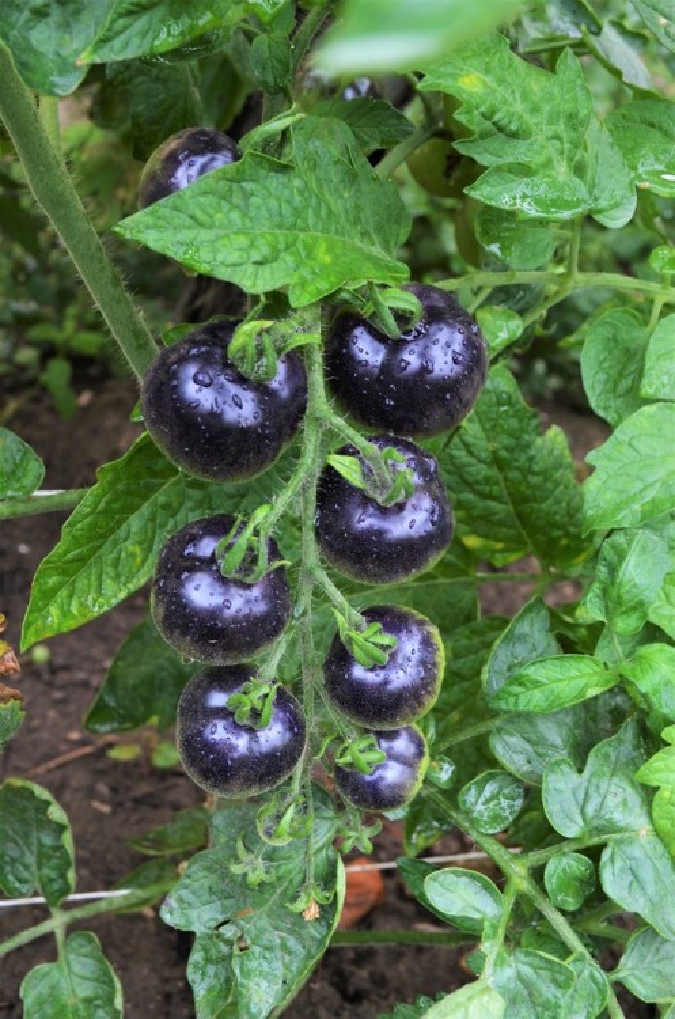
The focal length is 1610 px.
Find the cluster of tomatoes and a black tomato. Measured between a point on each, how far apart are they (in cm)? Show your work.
Cluster of tomatoes: pixel (347, 526), depth ≈ 44.1 cm
Black tomato: pixel (220, 406), depth ≈ 43.3 cm
Difference across the image ≈ 4.7 cm
Depth difference = 44.1 - 43.3 = 0.8 cm
Straight-line distance = √(difference across the image² + depth difference²) = √(4.7² + 0.8²) = 4.8 cm
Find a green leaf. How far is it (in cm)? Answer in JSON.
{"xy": [284, 220], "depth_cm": 43.9}
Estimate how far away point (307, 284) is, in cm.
43.4
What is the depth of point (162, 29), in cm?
42.5
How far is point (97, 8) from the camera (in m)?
0.425
